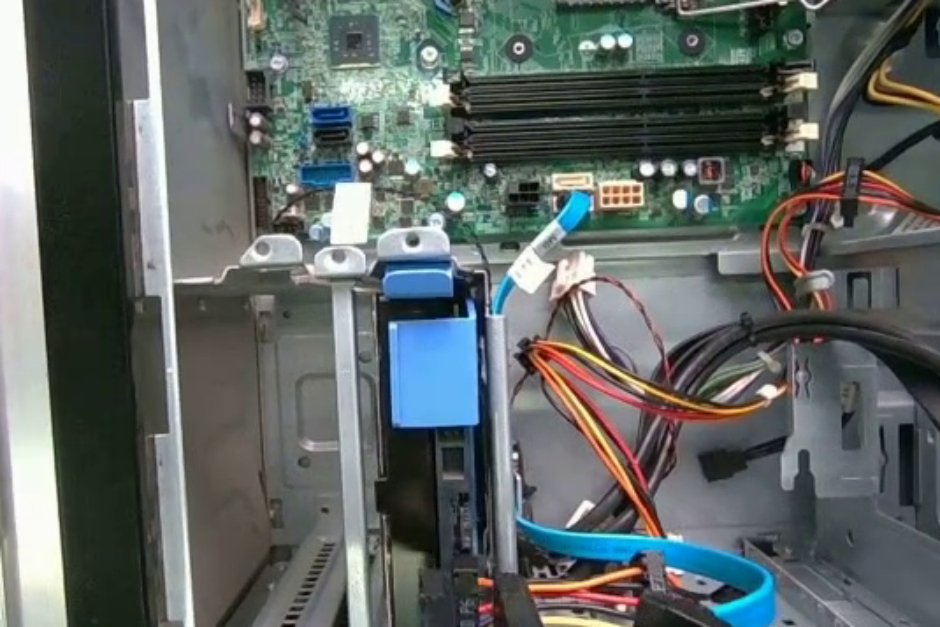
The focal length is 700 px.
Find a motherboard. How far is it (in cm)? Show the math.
Position in the image: (477, 60)
Opposite edges: (246, 72), (803, 72)
Size in pixels = 803 − 246 = 557 px
True size ≈ 23.3 cm
Distance from the camera = focal length × true size / size in pixels = 700 × 23.3 / 557 = 29.3 cm
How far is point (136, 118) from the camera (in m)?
0.156
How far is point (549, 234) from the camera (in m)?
0.255
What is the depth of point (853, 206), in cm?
26.2
